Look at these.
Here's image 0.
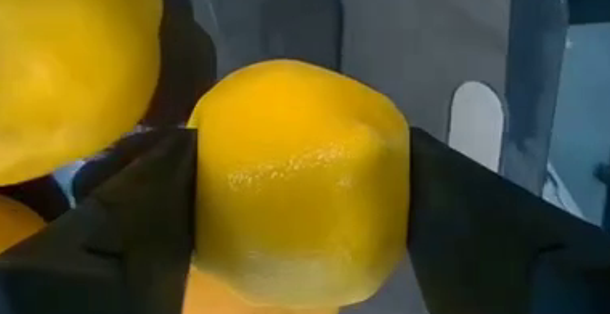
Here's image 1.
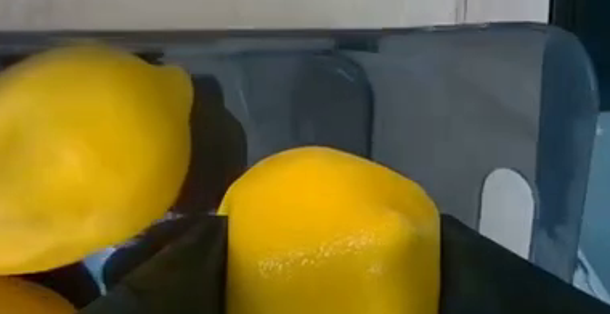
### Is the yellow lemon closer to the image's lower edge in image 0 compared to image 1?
no

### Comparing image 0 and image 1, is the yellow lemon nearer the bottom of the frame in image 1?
yes

